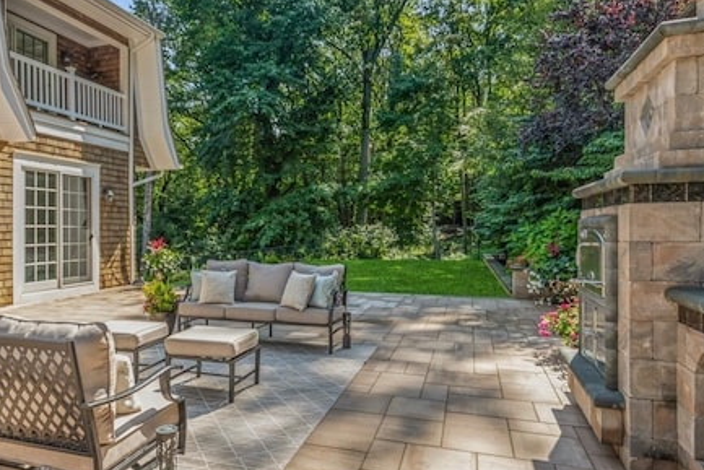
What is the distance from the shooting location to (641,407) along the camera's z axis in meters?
3.11

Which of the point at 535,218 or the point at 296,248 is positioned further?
the point at 296,248

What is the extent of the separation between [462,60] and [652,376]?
18.2 meters

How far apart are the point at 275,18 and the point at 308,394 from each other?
46.1 ft

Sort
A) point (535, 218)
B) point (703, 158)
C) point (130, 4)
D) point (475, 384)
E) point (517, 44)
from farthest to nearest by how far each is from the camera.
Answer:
point (130, 4) > point (517, 44) > point (535, 218) > point (475, 384) > point (703, 158)

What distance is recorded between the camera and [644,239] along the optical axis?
9.98ft

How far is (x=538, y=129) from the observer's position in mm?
9681

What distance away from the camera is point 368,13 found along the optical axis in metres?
19.2

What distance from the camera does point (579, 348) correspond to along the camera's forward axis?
15.0 feet

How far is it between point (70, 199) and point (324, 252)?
8.26m

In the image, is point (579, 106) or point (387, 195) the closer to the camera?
point (579, 106)

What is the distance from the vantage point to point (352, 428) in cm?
362

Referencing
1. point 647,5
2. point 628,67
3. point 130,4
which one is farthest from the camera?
point 130,4

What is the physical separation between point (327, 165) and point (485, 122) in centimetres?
724

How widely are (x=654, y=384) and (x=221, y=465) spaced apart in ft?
8.27

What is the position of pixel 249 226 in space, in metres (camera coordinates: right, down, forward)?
(-3.30, -0.26, 16.18)

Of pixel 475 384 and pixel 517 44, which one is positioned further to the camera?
pixel 517 44

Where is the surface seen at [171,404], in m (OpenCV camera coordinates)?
(-1.02, 0.96, 2.82)

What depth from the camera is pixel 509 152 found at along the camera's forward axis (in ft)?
37.2

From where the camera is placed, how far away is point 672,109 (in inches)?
119

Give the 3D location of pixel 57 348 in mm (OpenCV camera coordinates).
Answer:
(-1224, 474, 2022)

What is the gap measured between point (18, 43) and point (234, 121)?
6.88m

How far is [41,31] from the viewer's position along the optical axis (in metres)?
9.22
